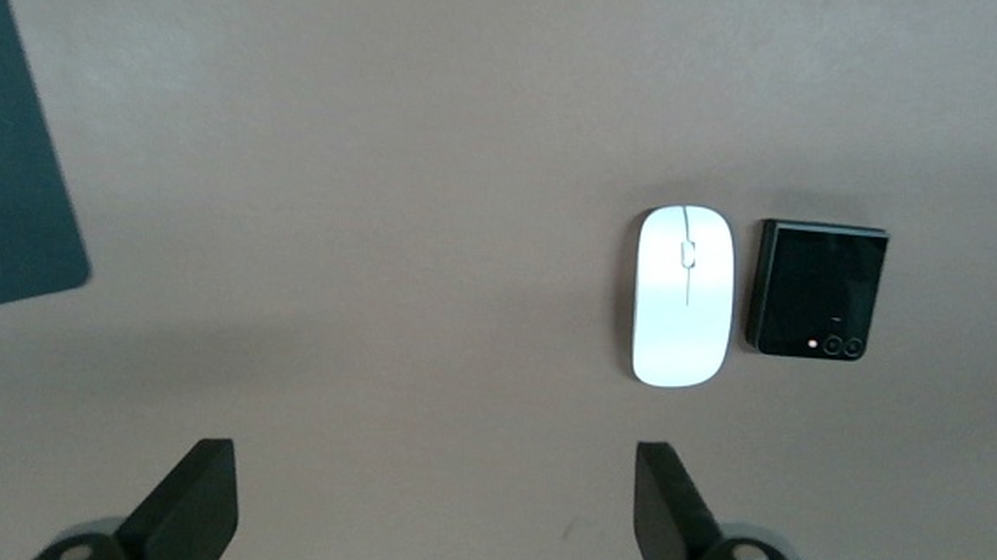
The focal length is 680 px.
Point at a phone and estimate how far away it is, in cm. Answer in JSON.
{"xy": [813, 292], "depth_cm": 41.8}
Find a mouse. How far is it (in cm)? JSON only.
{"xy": [683, 295], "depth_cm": 40.1}
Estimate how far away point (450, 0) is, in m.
0.39
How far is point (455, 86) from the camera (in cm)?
39.8
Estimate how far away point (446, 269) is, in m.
0.41
